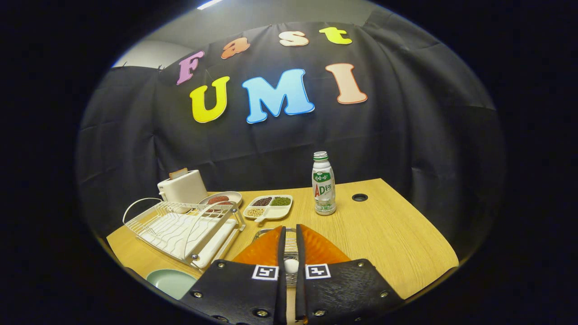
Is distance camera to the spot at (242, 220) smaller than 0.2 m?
no
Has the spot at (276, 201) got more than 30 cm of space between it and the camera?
yes
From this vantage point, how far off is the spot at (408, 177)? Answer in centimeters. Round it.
Close to 63 cm.
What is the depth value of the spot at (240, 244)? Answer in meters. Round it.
Maybe 0.30 m.
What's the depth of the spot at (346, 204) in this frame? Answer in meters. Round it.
Roughly 0.45 m from the viewpoint.
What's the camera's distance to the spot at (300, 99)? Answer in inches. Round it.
Roughly 26 in.
